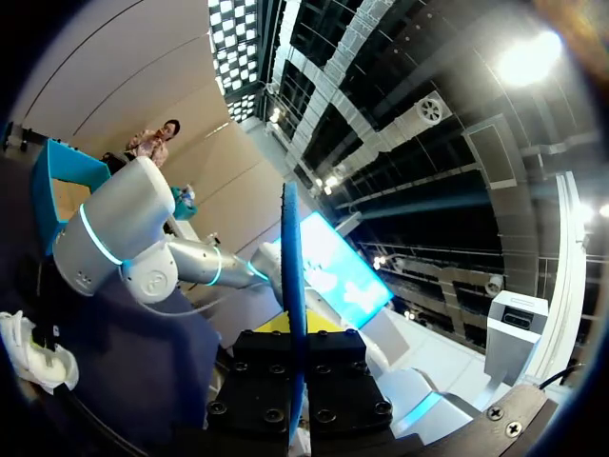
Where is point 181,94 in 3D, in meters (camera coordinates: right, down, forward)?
(-1.331, -1.520, 1.512)

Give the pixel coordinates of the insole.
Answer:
[292, 268]

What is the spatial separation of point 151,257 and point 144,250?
0.57 inches

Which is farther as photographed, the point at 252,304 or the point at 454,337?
the point at 454,337

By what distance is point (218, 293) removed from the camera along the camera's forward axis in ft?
6.729

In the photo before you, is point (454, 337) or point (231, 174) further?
point (454, 337)

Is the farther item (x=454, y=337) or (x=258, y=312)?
(x=454, y=337)

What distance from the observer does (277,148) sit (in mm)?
8038

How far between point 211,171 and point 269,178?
0.762 metres

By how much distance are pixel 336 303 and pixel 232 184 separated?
1.767 m

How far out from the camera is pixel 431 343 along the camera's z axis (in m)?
1.999

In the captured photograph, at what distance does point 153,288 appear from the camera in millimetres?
207

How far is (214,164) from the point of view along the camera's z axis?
2290 millimetres

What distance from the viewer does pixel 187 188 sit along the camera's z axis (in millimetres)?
1698

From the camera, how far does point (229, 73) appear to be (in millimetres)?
4817

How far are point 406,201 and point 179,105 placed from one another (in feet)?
18.257

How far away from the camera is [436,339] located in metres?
1.996

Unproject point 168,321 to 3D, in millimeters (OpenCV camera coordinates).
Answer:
(-529, 348, 612)
